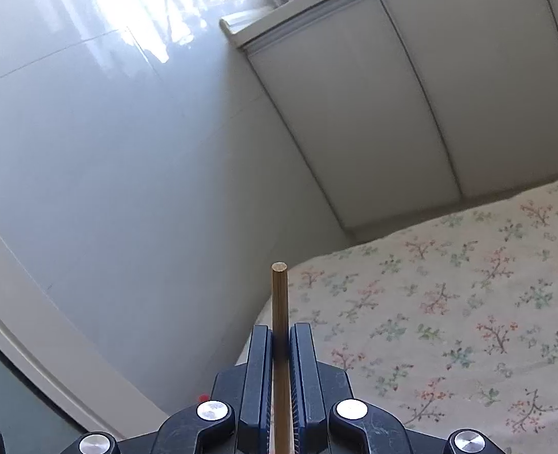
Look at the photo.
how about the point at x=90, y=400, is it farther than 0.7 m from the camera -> No
